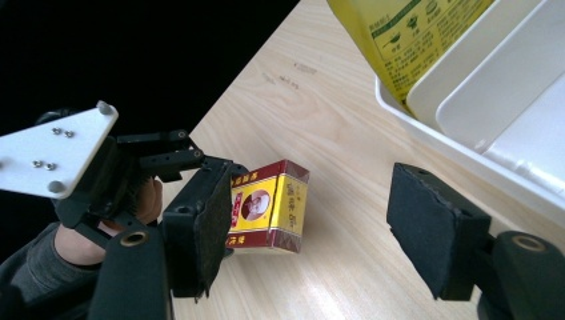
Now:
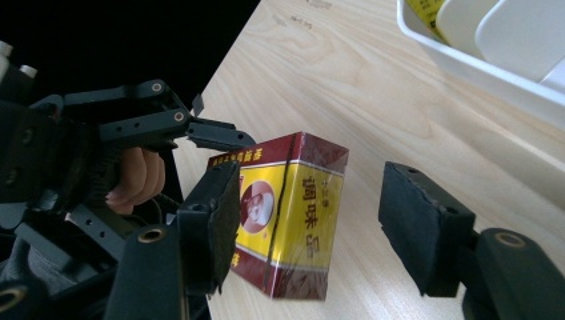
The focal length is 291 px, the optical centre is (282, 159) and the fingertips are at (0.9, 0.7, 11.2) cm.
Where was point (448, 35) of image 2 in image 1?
[415, 111]
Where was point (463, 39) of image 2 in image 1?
[426, 116]
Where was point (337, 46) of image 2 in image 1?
[321, 106]
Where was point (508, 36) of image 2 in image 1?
[459, 118]
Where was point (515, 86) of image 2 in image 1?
[465, 155]
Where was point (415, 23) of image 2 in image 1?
[389, 99]
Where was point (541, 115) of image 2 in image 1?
[486, 179]
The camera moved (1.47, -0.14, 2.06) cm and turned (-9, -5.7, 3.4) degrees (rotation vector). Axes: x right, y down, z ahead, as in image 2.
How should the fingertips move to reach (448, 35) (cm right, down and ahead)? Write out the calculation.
Same point in image 1: (415, 111)
Lens distortion: small
Corrected for the turn = (415, 111) rotated by (9, 5.7, -3.4) degrees = (454, 49)
Parallax in y = 49 - 35 = 14 px
Pixels from centre = 49 - 159 = -110 px
Depth = (focal length * move down - pixels from centre * move ahead) / parallax = (291 * (-0.14) - (-110) * 2.06) / 14 = (-40.74 - (-226.6)) / 14 = 185.86 / 14 = 13.3 cm
Right of the camera ≈ 7.7 cm
Down from the camera ≈ -5.8 cm
From the fingertips = (right, down, depth) - fingertips = (7.7, -5.8, 13.3) - (0.9, 0.7, 11.2) = (6.8, -6.5, 2.1) cm
Would closing now pinch that exact spot? no
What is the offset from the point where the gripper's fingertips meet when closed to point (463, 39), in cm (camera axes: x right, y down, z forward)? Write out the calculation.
Same point in image 1: (426, 116)
Lens distortion: small
Corrected for the turn = (426, 116) rotated by (9, 5.7, -3.4) degrees = (466, 53)
Parallax in y = 53 - 39 = 14 px
Pixels from centre = 53 - 159 = -106 px
Depth = (focal length * move down - pixels from centre * move ahead) / parallax = (291 * (-0.14) - (-106) * 2.06) / 14 = (-40.74 - (-218.36)) / 14 = 177.62 / 14 = 12.7 cm
Right of the camera = (x - centre x) * depth / focal length = (463 - 282) * 12.7 / 291 = 7.9 cm
Down from the camera = (y - centre y) * depth / focal length = (39 - 159) * 12.7 / 291 = -5.2 cm
From the fingertips = (right, down, depth) - fingertips = (7.9, -5.2, 12.7) - (0.9, 0.7, 11.2) = (7.0, -5.9, 1.5) cm
Would closing now pinch that exact spot? no
